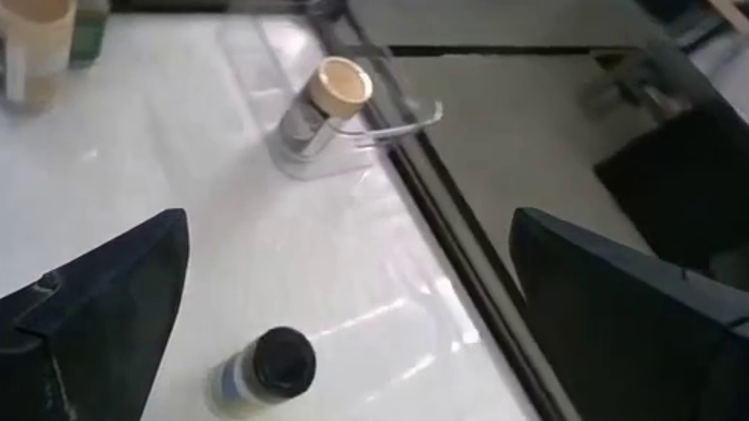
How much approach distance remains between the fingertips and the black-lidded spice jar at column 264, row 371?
14.8 centimetres.

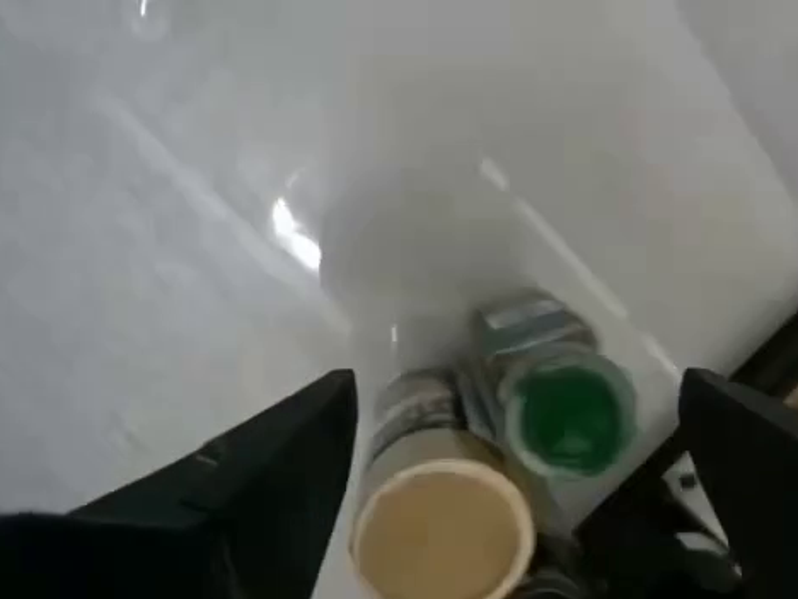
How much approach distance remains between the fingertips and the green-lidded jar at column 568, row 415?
7.6 centimetres.

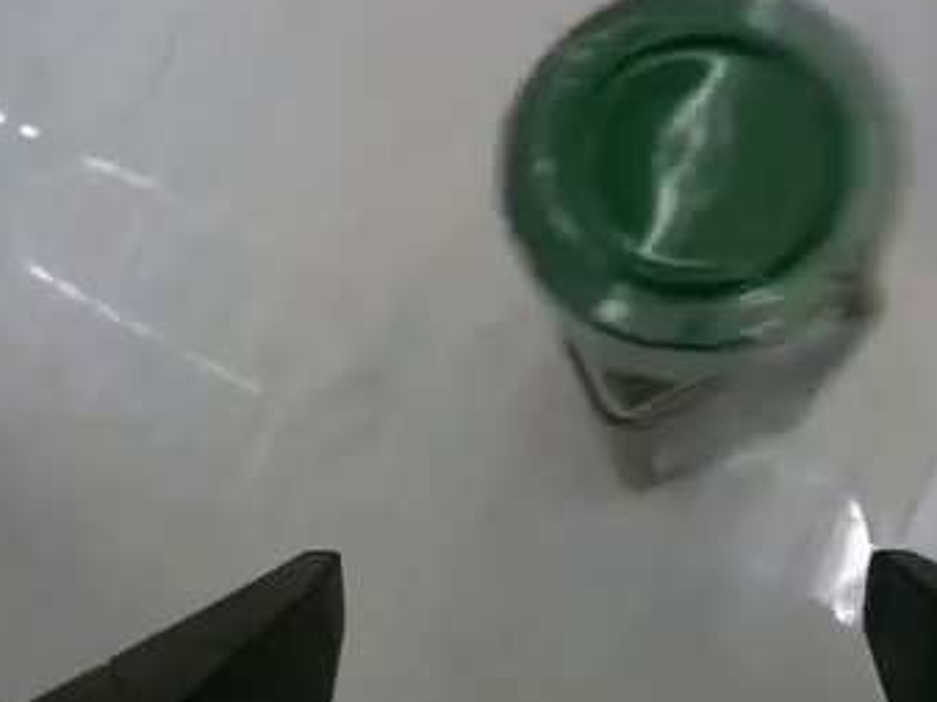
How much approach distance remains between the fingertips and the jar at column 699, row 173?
0.6 centimetres.

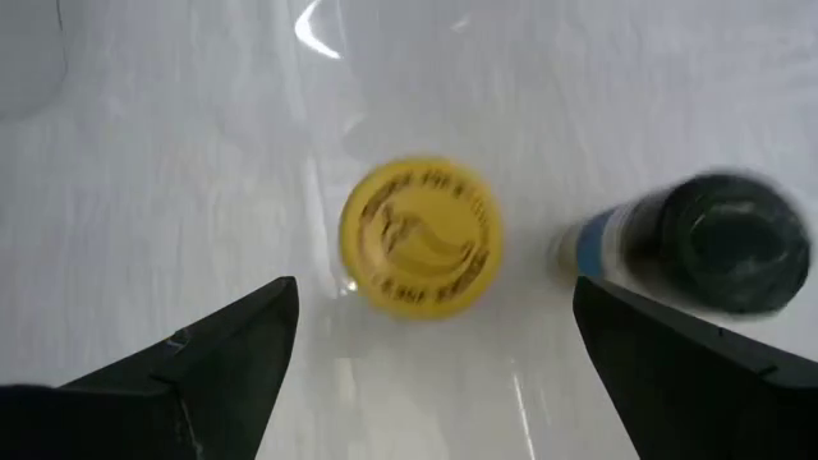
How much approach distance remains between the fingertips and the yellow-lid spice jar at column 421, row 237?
1.3 centimetres.

